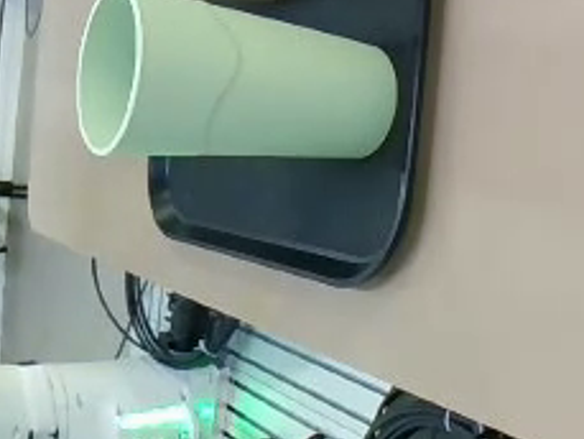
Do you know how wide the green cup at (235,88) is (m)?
Approx. 0.07 m.

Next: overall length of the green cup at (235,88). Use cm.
Approx. 18 cm.

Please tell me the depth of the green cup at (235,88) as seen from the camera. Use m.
Approx. 0.44 m.

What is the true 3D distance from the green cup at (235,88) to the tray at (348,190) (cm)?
Approx. 12 cm.

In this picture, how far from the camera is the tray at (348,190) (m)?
Approx. 0.54 m.

